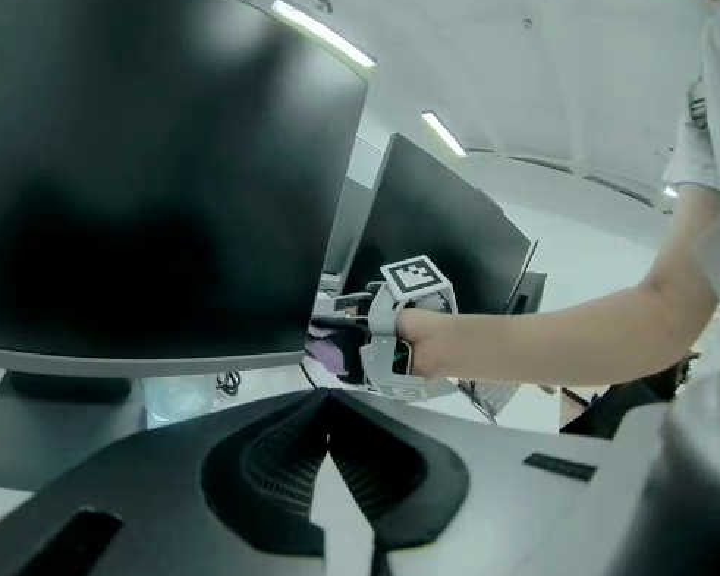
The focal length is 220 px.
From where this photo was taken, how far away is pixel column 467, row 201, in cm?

Around 39.5 centimetres.

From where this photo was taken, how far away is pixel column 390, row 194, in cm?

Around 31.7 centimetres.

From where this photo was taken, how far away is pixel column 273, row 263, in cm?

Around 18.7 centimetres.

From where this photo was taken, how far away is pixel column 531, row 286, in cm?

Around 119.2 centimetres.

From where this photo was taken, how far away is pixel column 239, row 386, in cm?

Around 31.6 centimetres.

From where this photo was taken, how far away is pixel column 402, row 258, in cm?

Around 37.2 centimetres.

